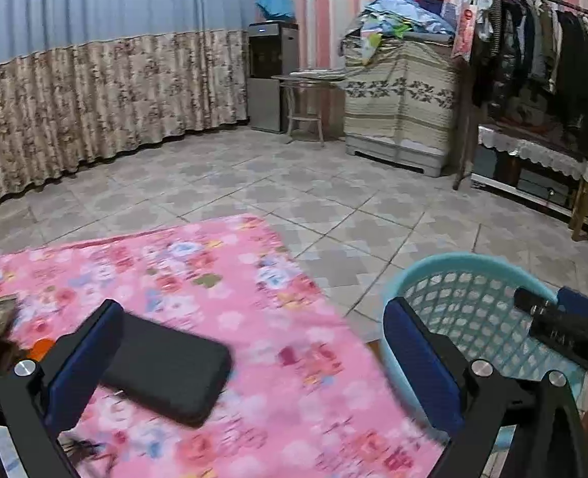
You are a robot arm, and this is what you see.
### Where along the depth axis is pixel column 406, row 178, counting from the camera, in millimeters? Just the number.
1910

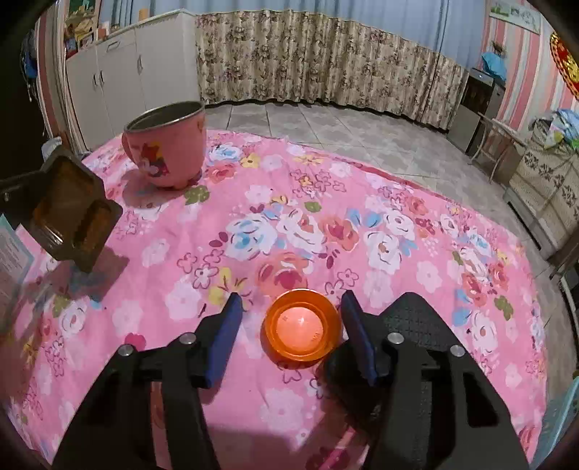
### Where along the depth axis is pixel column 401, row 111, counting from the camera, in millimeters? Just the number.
1968

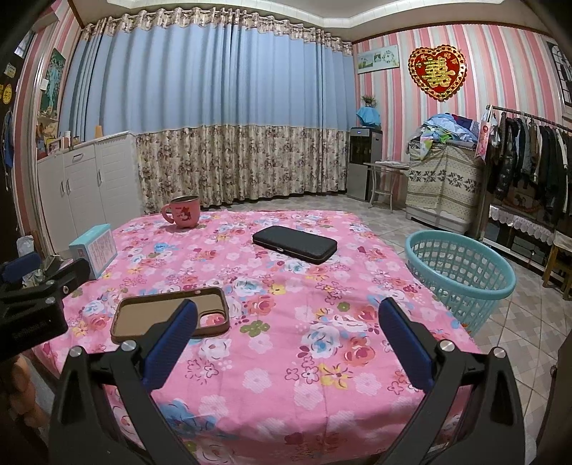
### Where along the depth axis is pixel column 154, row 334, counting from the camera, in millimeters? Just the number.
71

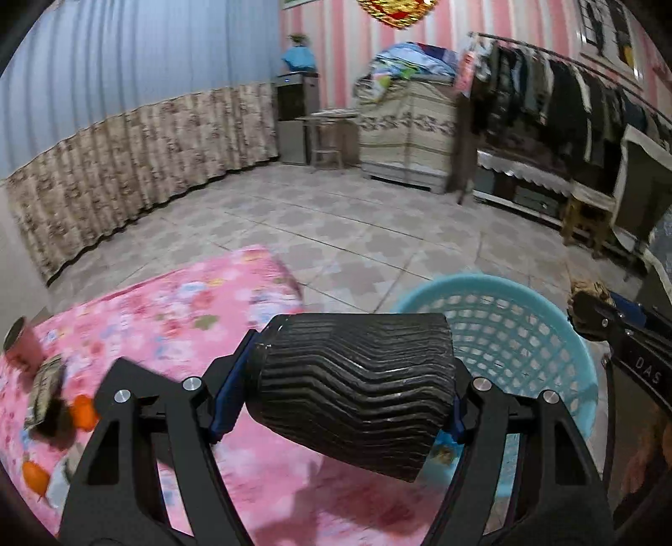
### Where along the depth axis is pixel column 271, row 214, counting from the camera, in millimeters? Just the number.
1622

